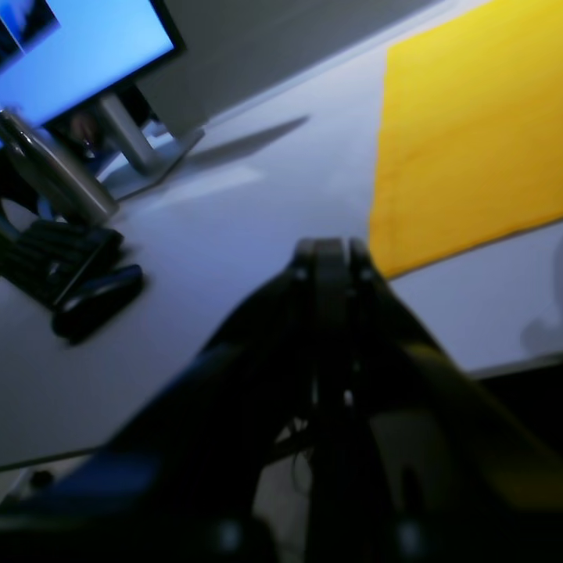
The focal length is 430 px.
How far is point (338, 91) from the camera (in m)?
0.666
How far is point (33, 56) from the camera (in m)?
0.688
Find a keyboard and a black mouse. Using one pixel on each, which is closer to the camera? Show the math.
Keyboard: pixel (64, 252), depth ≈ 61.7 cm
Black mouse: pixel (109, 292), depth ≈ 46.4 cm
Compare the depths: 46.4 < 61.7
Closer: black mouse
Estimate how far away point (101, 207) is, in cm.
75.8
